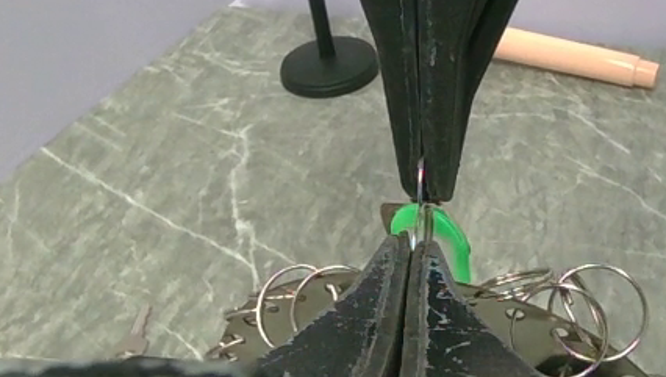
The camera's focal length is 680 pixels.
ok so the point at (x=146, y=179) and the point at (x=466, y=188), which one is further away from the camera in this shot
The point at (x=146, y=179)
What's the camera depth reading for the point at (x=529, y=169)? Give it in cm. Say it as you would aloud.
Fifty-eight centimetres
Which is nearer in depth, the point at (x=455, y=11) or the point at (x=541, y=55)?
The point at (x=455, y=11)
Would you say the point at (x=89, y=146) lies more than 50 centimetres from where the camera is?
Yep
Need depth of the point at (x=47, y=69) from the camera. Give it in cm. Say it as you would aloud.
Seventy-four centimetres
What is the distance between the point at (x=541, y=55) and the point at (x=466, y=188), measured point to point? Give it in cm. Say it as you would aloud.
Twenty centimetres
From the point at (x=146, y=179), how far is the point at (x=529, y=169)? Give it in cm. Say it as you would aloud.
Thirty-six centimetres
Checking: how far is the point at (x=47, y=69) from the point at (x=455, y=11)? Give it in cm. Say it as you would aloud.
Sixty-eight centimetres
